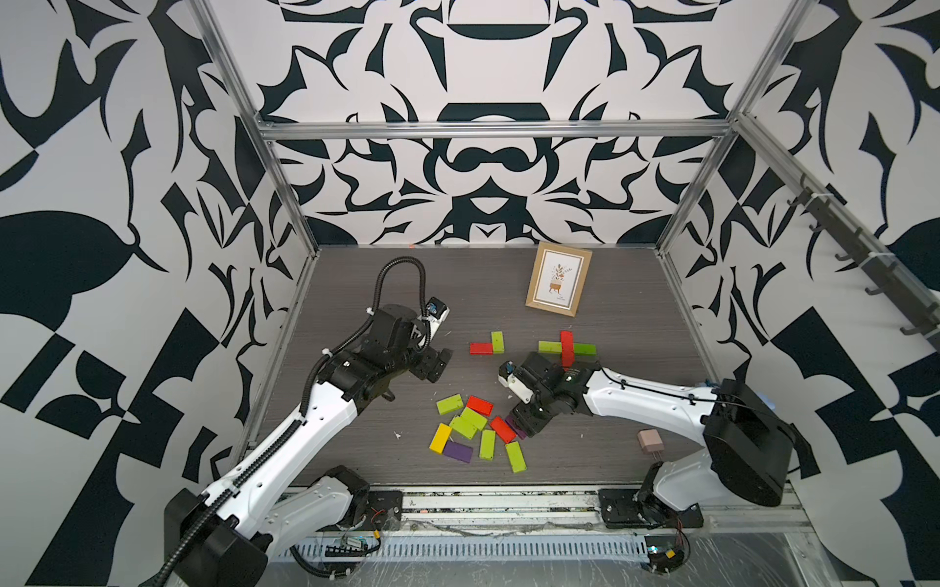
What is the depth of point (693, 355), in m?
0.995
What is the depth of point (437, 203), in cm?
114.1
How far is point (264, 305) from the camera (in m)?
1.003
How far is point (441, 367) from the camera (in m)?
0.693
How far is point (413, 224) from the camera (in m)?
1.204
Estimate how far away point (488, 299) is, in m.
1.108
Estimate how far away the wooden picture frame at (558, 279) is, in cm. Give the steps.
Endpoints: (551, 311), (565, 247)
True size ≈ 18.8 cm
Apparent size = √((565 - 551)² + (311 - 247)²) = 66 px
Focal length ≈ 370 px
Distance = focal length · true size / apparent size = 370 · 18.8 / 66 = 105.4 cm
